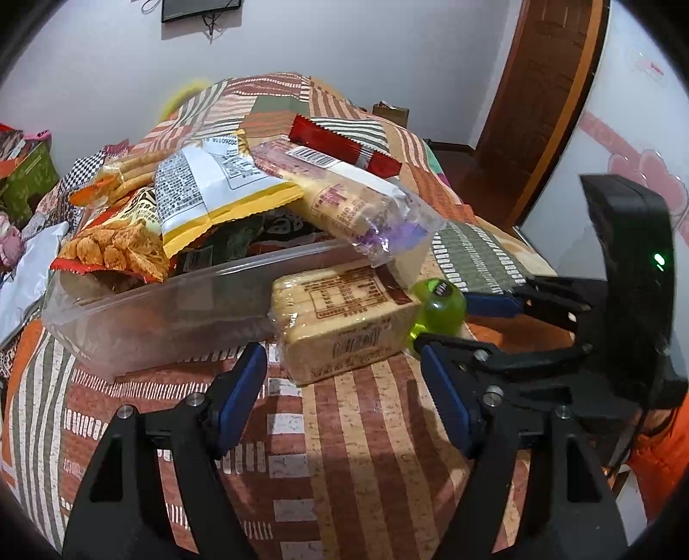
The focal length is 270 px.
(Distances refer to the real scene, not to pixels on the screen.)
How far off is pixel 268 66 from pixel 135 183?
1.42m

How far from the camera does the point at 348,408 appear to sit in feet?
0.44

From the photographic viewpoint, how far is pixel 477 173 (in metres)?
1.81

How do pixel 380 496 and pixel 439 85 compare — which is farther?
pixel 439 85

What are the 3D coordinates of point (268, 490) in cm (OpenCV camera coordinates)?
(-3.8, 10.3, 9.5)

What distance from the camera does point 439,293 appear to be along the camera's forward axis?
0.529ft

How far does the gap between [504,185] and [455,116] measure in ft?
2.20

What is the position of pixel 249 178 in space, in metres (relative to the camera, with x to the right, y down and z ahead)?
(-0.043, -0.044, 0.107)

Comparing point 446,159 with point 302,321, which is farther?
point 446,159

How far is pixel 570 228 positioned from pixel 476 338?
1164 millimetres

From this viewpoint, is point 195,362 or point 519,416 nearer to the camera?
point 519,416

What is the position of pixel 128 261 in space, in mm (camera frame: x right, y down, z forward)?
(-86, -7, 79)

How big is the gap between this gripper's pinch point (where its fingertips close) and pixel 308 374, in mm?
27

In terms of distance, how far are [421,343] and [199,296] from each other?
0.13 metres

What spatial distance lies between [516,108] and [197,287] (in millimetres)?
2211

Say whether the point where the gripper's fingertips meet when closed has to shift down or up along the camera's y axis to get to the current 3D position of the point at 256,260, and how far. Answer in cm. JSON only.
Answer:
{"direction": "up", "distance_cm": 4.3}

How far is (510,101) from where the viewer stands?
53.73 inches

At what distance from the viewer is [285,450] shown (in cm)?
11.2

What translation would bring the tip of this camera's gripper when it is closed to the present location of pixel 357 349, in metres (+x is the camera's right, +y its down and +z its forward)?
(0.007, 0.003, 0.007)

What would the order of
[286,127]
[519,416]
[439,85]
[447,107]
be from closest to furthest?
1. [519,416]
2. [286,127]
3. [439,85]
4. [447,107]

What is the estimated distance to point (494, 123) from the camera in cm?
160.7

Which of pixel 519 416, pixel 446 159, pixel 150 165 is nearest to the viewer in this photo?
pixel 519 416

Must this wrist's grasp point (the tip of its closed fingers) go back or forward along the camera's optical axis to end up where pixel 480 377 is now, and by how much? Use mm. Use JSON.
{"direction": "back", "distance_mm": 22}

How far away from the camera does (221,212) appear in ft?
0.33

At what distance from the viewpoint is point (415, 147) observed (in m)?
0.43

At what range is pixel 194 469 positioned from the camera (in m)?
0.04

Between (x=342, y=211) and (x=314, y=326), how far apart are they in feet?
0.17
